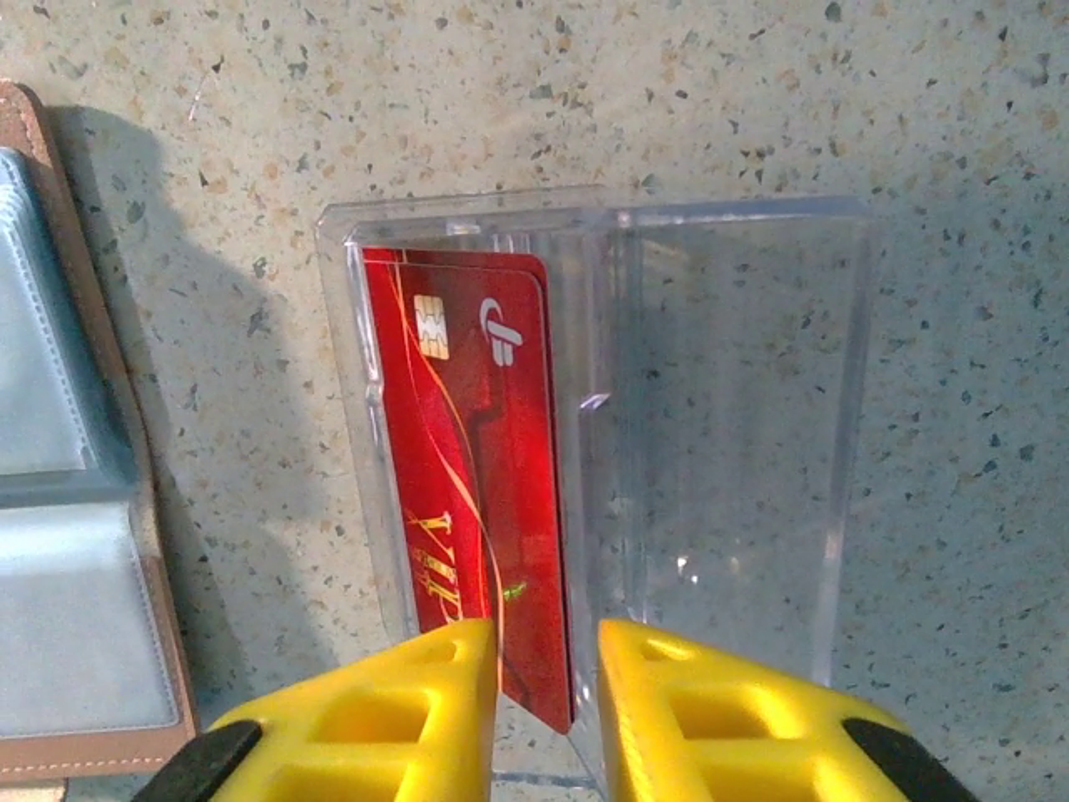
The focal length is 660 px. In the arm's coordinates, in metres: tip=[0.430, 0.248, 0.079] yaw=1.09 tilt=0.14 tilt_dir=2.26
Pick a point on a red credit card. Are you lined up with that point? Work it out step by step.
Red credit card: at (478, 470)
Spot straight below the gripper: (540, 578)
Gap right in the picture ≈ -0.010 m
Gap up in the picture ≈ 0.015 m
Picture right, in the arm's axes = (cos(yaw), sin(yaw)) = (cos(1.09), sin(1.09)) = (0.462, 0.887)
Picture up, in the arm's axes = (-sin(yaw), cos(yaw)) = (-0.887, 0.462)
Move = gap right * picture right + gap up * picture up = -0.010 * (0.462, 0.887) + 0.015 * (-0.887, 0.462) = (-0.018, -0.002) m
New position = tip + move = (0.430, 0.248) + (-0.018, -0.002) = (0.412, 0.246) m
Length of the move = sqrt((-0.018)^2 + (-0.002)^2) = 0.018 m
Lined up (within 0.02 m)? 0.018 < 0.02, so yes
